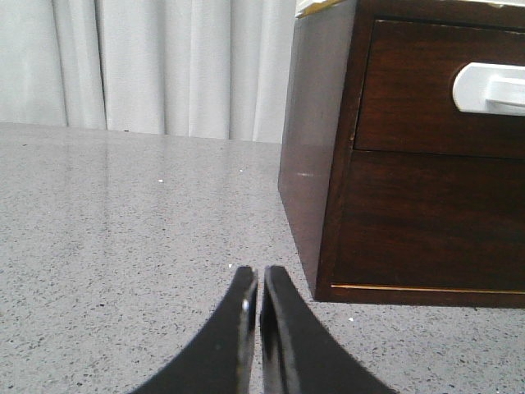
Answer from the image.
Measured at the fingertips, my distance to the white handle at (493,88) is 8 in.
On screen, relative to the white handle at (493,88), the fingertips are lower.
